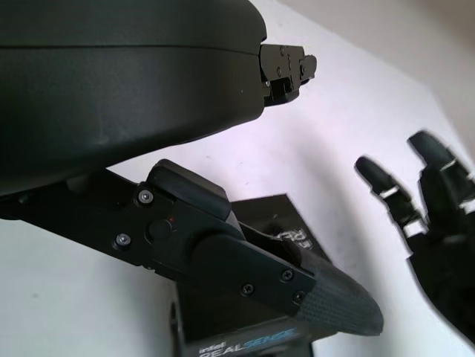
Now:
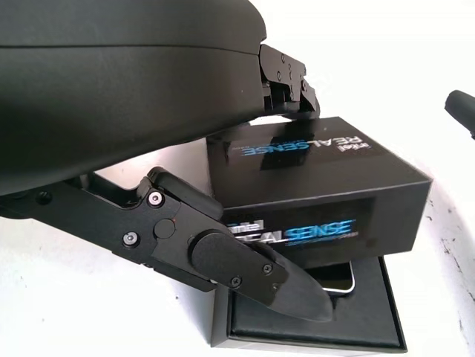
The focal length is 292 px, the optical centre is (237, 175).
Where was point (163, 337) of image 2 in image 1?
out of view
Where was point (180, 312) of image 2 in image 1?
out of view
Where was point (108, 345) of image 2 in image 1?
out of view
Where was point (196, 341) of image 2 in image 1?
out of view
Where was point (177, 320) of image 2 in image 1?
out of view
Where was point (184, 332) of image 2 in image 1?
out of view
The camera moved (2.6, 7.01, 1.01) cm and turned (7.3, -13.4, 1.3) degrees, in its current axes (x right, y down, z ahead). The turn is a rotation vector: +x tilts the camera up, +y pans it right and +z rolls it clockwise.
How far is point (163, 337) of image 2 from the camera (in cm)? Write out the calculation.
In image 1: out of view, so can't triangulate
Estimated depth ≈ 15.3 cm
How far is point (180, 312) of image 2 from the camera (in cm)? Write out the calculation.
In image 1: out of view, so can't triangulate
Estimated depth ≈ 16.1 cm
